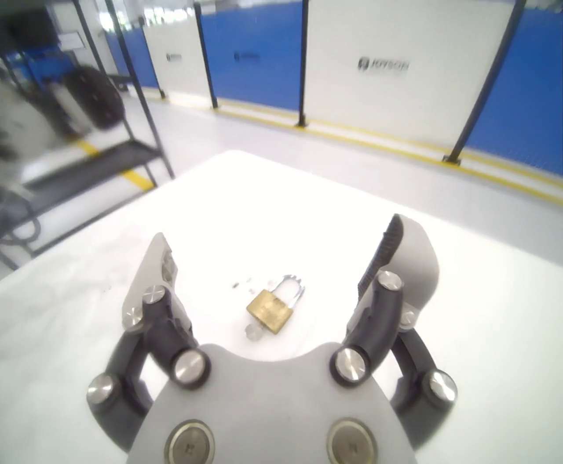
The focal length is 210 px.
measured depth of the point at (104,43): 284.2 centimeters
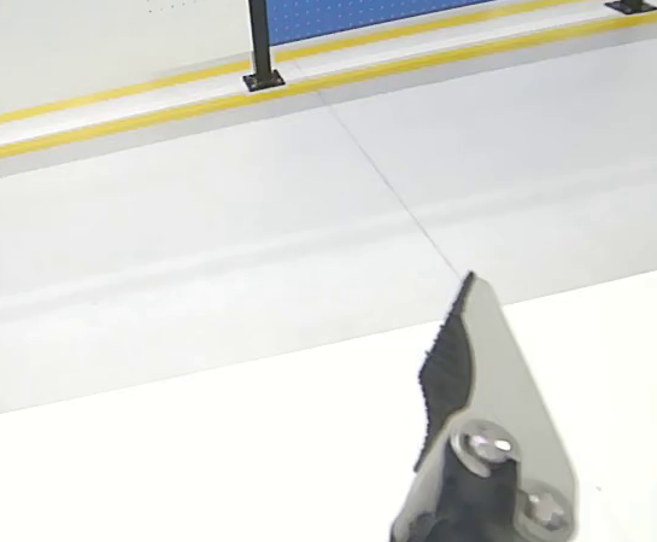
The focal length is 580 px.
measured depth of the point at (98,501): 36.6 centimeters
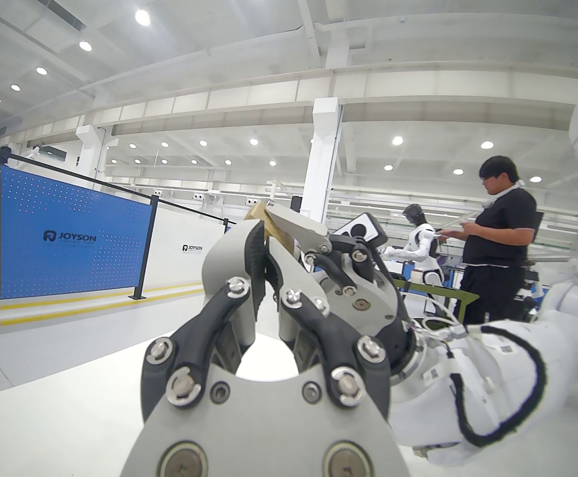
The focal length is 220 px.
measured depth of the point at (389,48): 339.0 centimeters
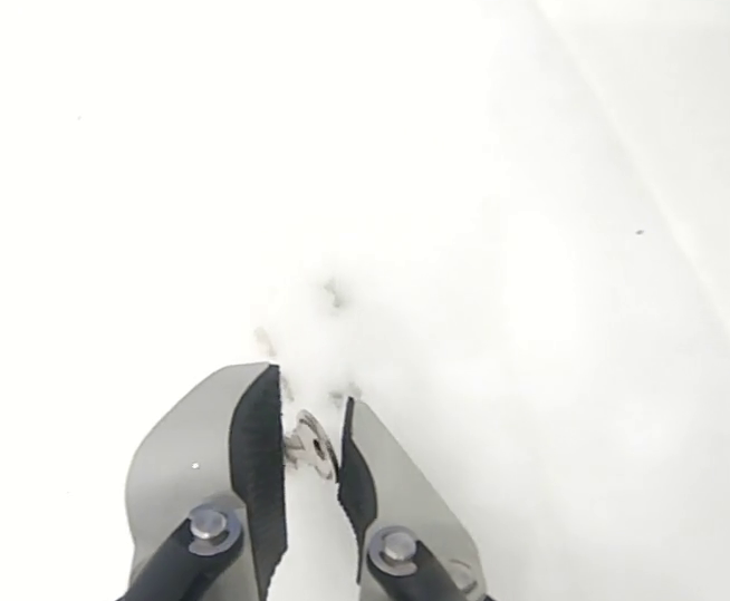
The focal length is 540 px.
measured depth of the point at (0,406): 17.2 centimeters
